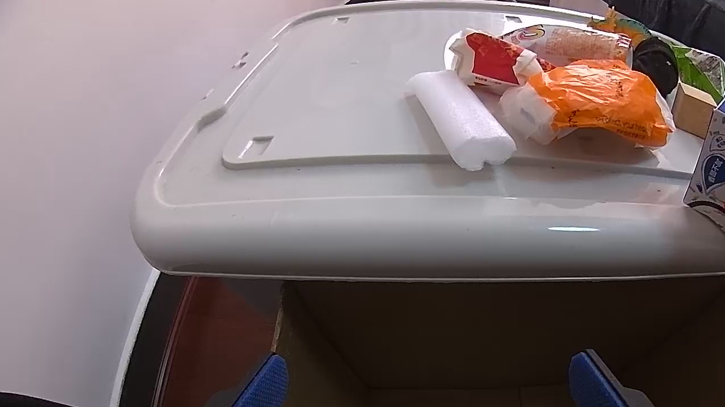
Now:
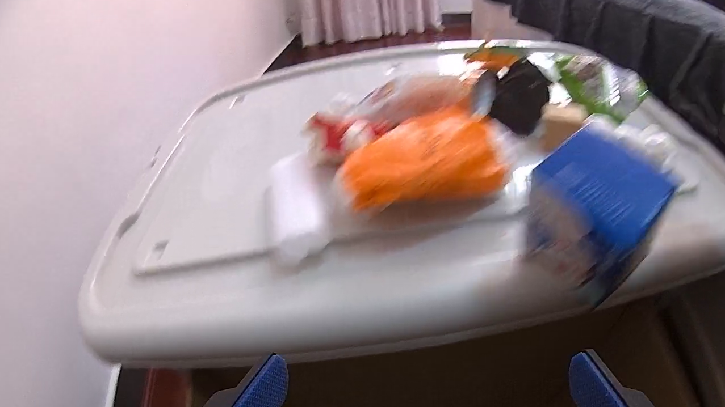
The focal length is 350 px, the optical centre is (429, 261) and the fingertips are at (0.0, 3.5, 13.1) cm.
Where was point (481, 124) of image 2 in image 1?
[650, 82]
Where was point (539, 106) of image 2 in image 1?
[674, 83]
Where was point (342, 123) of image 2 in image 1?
[510, 47]
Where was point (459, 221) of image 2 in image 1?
[624, 167]
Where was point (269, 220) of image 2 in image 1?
[429, 125]
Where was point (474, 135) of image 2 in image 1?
[648, 89]
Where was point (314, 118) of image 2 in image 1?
[466, 39]
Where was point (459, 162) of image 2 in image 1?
[642, 109]
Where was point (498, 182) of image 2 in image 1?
[663, 139]
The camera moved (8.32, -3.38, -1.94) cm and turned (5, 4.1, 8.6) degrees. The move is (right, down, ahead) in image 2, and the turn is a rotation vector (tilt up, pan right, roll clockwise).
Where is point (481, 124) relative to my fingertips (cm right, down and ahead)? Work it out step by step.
Same point in image 1: (650, 82)
Lens distortion: too large to triangulate
Depth ≈ 22.2 cm
Right of the camera ≈ 3.5 cm
Down from the camera ≈ -9.3 cm
Offset = (right, down, depth) - fingertips = (3.5, -9.3, 22.2) - (0.0, 3.5, 13.1) = (3.5, -12.8, 9.1) cm
Between the fingers? no
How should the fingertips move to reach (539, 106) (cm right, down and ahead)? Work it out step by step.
Same point in image 1: (674, 83)
Lens distortion: too large to triangulate
Depth ≈ 29.1 cm
Right of the camera ≈ 10.2 cm
Down from the camera ≈ -14.4 cm
Offset = (right, down, depth) - fingertips = (10.2, -14.4, 29.1) - (0.0, 3.5, 13.1) = (10.2, -17.9, 16.0) cm
Between the fingers? no
